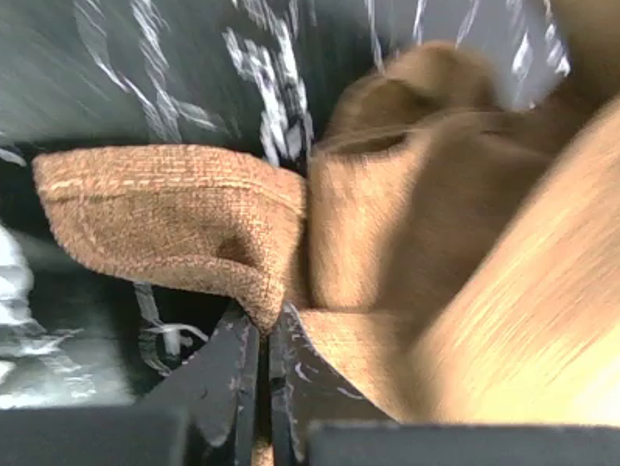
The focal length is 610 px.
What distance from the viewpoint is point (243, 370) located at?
0.330 feet

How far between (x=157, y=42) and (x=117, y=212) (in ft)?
0.172

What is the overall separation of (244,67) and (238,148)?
0.025m

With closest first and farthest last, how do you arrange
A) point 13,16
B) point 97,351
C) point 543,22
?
point 13,16
point 97,351
point 543,22

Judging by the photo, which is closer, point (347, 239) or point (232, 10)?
point (347, 239)

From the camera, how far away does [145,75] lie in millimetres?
164

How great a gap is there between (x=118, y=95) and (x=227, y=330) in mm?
77

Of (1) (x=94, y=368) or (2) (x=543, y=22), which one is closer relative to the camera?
(1) (x=94, y=368)

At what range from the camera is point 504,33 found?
0.930 feet

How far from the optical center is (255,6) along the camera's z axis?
0.611ft

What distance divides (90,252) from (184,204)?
0.084 feet

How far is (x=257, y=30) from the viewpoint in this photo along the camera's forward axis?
0.188 metres

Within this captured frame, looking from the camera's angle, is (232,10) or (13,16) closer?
(13,16)

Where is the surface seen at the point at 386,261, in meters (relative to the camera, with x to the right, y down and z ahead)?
(0.020, 0.008, 0.161)

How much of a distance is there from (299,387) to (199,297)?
96mm

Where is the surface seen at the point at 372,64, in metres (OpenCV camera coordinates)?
(0.023, -0.062, 0.225)

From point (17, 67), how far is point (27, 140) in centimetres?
1.7

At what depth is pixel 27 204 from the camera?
0.146m

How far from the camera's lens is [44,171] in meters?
0.137

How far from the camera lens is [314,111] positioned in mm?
208

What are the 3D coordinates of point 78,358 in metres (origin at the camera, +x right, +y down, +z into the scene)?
(-0.062, 0.034, 0.159)

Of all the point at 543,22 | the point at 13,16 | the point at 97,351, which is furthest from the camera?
the point at 543,22

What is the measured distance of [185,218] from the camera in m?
0.146
